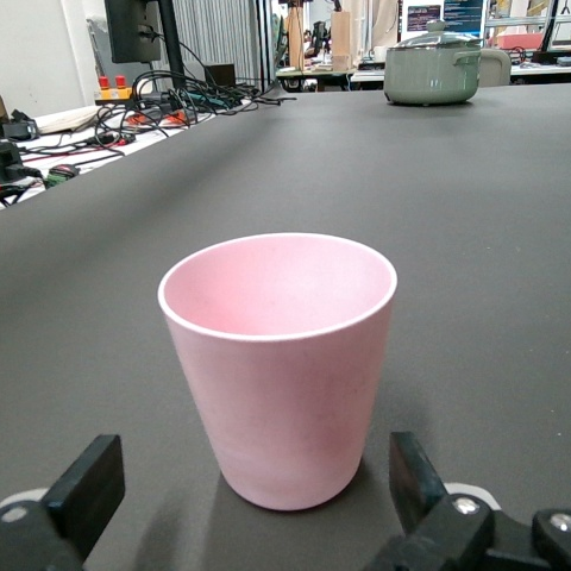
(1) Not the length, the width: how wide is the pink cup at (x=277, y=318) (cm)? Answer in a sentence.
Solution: I'd put it at 6.5 centimeters.
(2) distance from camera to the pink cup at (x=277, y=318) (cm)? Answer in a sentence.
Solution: The pink cup at (x=277, y=318) sits about 18.9 centimeters away.
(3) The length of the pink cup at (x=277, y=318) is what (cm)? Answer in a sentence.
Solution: I'd guess 9.8 centimeters.
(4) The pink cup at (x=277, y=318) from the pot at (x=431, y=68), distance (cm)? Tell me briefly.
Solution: Approximately 115.1 centimeters.
